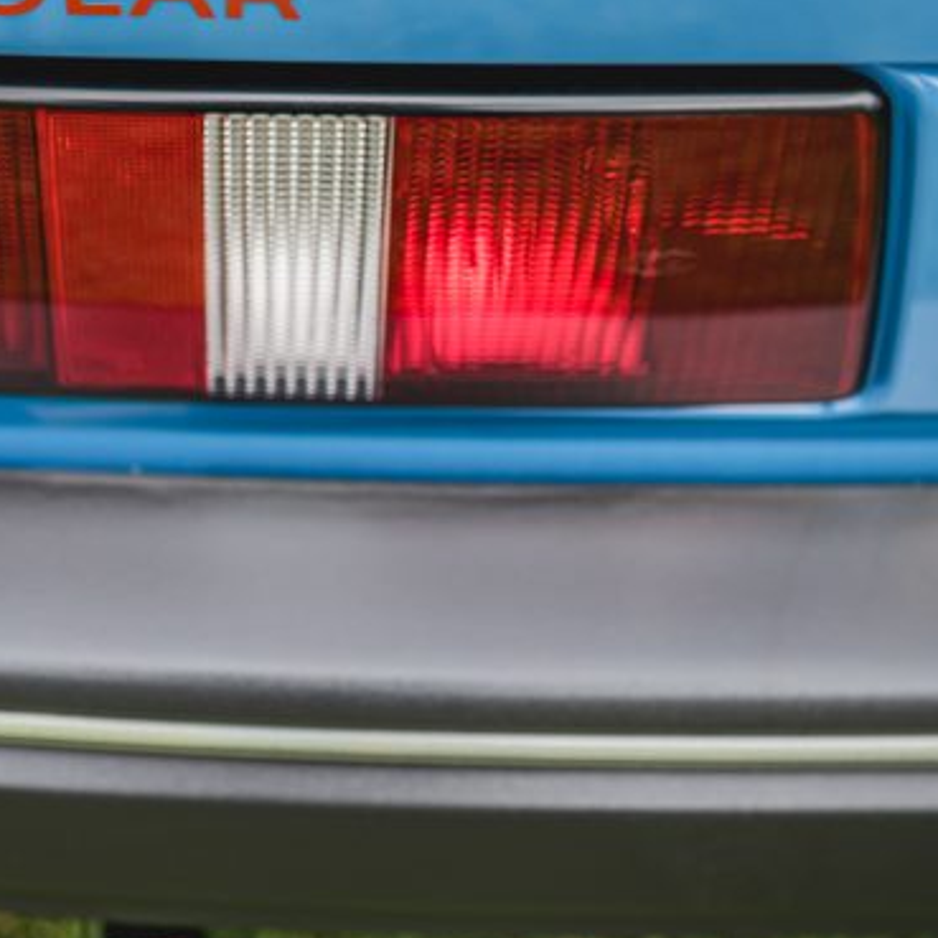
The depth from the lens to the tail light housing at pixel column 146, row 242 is 101.0 centimetres.
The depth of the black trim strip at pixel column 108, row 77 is 97.6 centimetres.
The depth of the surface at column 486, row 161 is 98.2 centimetres.
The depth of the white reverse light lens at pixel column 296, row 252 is 100.9 centimetres.
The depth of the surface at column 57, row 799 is 106.1 centimetres.
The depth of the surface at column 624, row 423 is 105.6 centimetres.
